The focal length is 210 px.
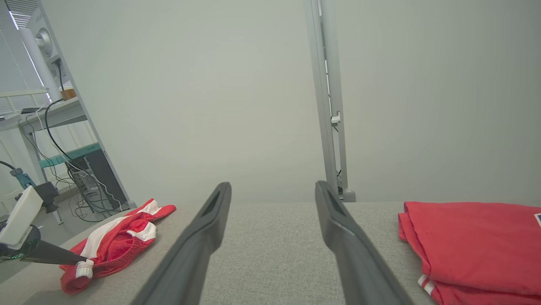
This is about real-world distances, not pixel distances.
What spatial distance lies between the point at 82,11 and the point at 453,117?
1.30 metres

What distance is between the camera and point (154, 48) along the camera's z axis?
0.72m

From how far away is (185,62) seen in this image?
70.5 cm

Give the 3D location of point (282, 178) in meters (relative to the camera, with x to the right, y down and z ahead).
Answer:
(0.046, 0.093, 0.756)

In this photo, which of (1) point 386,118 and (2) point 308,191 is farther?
(2) point 308,191

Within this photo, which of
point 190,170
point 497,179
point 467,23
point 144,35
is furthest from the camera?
point 190,170

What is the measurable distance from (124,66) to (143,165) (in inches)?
16.38

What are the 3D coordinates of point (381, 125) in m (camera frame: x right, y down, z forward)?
(0.327, -0.081, 0.609)

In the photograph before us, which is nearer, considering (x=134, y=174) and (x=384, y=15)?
(x=384, y=15)

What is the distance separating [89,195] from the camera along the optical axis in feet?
5.08

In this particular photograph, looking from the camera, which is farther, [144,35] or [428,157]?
[144,35]

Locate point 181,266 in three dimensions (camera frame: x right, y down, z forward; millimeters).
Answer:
(-27, 35, 64)

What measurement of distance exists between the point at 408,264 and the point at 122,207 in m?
2.00

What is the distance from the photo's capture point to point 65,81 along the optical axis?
0.99 m

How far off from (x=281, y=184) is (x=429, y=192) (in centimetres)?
46.7

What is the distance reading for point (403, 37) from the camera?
1.698 feet

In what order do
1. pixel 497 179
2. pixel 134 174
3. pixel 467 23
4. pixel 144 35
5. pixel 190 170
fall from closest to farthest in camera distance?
pixel 467 23 < pixel 497 179 < pixel 144 35 < pixel 190 170 < pixel 134 174

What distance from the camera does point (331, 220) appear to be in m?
0.08

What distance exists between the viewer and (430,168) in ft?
2.00

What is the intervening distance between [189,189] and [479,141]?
1.00m

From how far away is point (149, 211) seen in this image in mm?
525

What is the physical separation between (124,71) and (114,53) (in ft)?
0.25

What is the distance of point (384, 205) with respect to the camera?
384mm
